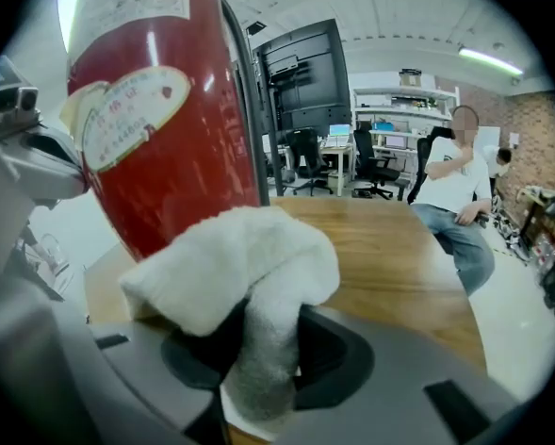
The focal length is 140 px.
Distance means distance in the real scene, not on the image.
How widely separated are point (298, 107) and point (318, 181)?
2005 millimetres

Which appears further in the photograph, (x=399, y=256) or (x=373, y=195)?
(x=373, y=195)

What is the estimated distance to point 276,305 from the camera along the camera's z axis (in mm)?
77

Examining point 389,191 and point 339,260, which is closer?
point 339,260

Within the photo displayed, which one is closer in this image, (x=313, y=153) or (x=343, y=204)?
(x=343, y=204)

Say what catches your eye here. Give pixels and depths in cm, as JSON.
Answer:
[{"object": "cloth", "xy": [243, 269], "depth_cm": 8.5}]

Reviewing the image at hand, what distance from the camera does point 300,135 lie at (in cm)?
187.2

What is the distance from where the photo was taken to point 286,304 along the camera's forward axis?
78 millimetres

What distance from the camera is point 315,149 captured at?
186.3 cm

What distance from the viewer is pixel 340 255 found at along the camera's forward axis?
0.233 m

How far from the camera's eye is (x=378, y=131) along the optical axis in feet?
6.456

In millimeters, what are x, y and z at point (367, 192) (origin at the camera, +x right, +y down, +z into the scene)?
(1107, -369, 1598)

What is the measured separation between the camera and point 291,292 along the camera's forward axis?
3.23 inches

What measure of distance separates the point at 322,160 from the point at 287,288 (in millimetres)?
2244

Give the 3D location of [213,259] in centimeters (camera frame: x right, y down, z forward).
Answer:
(-3.7, 2.1, 7.6)

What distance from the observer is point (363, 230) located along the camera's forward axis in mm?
282

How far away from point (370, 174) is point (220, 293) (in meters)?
2.254

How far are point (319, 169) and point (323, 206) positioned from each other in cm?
190.3
